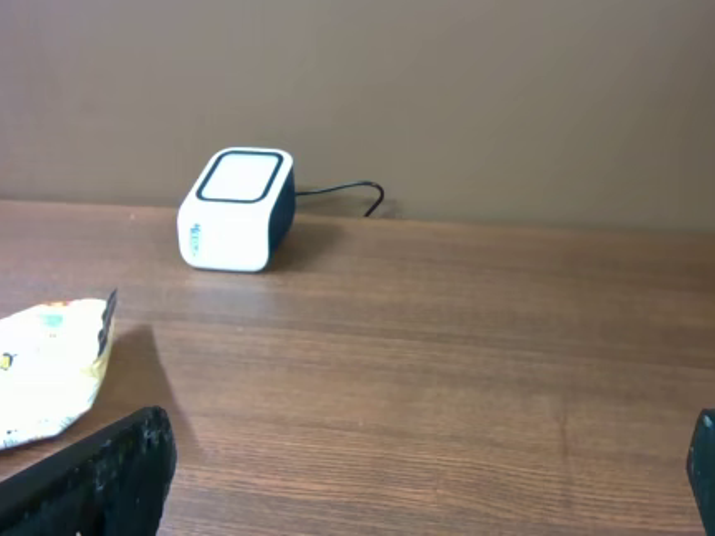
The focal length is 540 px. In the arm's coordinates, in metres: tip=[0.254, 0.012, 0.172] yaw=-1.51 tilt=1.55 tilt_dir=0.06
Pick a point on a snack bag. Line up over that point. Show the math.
Snack bag: at (4, 384)
Going straight down, the gripper lands: below the image
Gap right in the image ≈ -0.245 m
Gap up in the image ≈ 0.170 m
Image right, in the arm's axes = (cos(yaw), sin(yaw)) = (cos(-1.51), sin(-1.51)) = (0.061, -0.998)
Image up, in the arm's axes = (-sin(yaw), cos(yaw)) = (0.998, 0.061)
Move = gap right * image right + gap up * image up = -0.245 * (0.061, -0.998) + 0.170 * (0.998, 0.061) = (0.155, 0.255) m
Goal = tip + move = (0.254, 0.012) + (0.155, 0.255) = (0.409, 0.267) m
Length of the move = sqrt(0.155^2 + 0.255^2) = 0.298 m
Lined up to begin with (within 0.02 m)? 0.298 >= 0.02, so no
